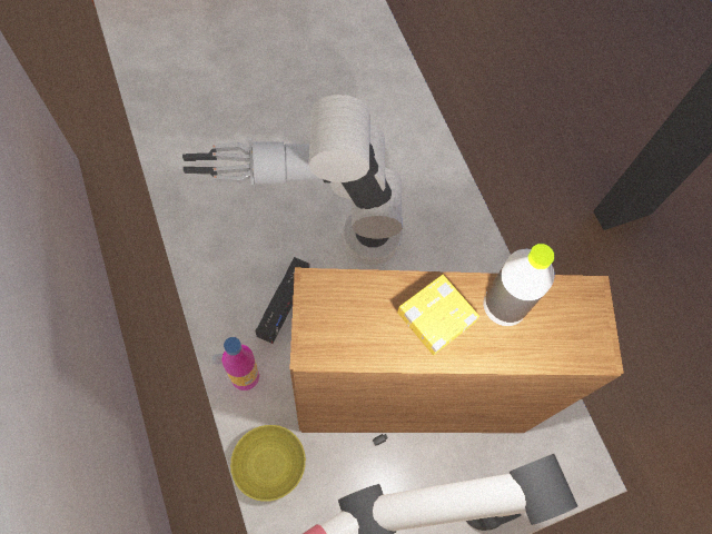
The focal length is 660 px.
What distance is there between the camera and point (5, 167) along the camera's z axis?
59.28 inches

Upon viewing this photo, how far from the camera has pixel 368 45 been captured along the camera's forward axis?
1791 millimetres

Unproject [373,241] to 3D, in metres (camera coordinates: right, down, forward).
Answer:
(0.039, -0.056, 1.484)

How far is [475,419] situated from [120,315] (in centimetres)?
144.4

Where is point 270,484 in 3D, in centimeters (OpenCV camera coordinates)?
(-16.8, 43.2, 132.6)

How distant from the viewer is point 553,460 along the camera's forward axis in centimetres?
91.9

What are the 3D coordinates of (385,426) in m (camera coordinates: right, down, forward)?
(0.059, 0.317, 1.314)

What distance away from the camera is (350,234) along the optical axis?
1.52 m

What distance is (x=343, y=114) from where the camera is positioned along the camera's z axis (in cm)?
114.9

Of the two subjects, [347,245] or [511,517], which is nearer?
[511,517]

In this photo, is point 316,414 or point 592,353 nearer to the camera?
point 592,353

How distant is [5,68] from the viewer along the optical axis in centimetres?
181.1

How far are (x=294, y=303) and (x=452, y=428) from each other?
55.2cm

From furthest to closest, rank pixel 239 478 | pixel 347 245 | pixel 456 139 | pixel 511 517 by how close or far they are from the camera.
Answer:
pixel 456 139
pixel 347 245
pixel 239 478
pixel 511 517

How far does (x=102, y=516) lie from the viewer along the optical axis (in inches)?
54.65

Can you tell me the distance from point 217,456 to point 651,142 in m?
1.70

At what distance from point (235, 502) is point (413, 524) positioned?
1208 millimetres

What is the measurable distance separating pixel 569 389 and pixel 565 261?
58.99 inches

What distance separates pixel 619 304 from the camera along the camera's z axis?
93.68 inches

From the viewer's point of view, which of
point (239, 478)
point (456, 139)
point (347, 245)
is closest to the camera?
point (239, 478)

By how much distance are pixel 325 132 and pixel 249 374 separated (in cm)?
49.8

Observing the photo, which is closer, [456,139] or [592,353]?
[592,353]

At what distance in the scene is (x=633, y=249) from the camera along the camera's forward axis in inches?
97.35
